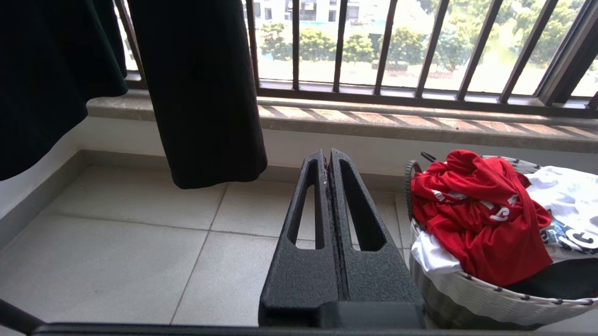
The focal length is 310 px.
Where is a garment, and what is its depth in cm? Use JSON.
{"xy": [476, 210], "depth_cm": 49.3}
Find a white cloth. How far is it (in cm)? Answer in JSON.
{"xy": [563, 188], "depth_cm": 58.6}
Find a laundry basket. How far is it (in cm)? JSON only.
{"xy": [470, 304], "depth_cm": 53.0}
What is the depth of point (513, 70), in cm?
84.9
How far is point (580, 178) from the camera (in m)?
0.60
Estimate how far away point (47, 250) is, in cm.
87.4
